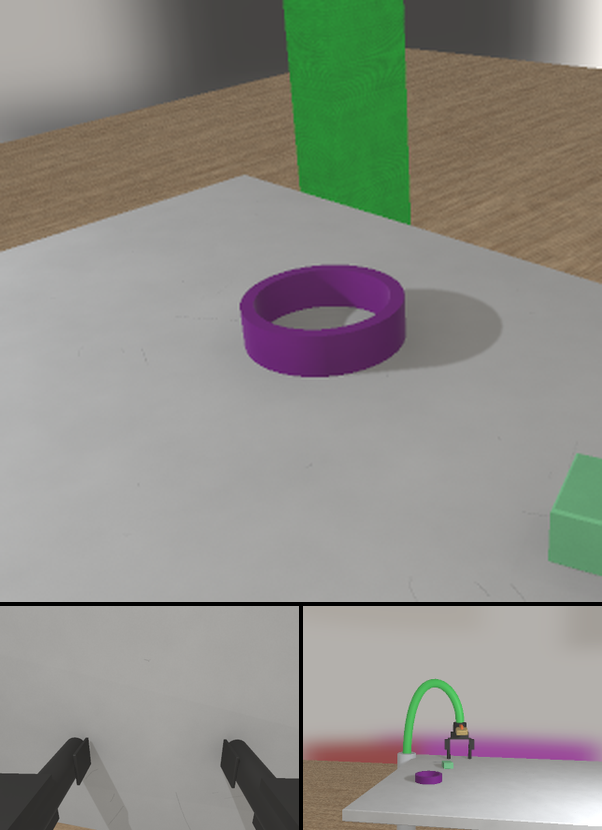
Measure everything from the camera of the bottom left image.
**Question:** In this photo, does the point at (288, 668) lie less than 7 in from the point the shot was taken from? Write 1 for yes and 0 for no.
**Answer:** 1

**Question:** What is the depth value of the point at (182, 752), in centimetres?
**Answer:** ~14.2 cm

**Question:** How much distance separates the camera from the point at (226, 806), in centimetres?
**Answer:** ~15.6 cm

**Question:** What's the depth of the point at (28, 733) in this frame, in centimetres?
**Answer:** ~14.0 cm

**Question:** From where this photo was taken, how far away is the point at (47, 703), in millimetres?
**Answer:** ~133 mm

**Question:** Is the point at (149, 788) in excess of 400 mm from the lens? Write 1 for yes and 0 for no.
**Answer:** 0

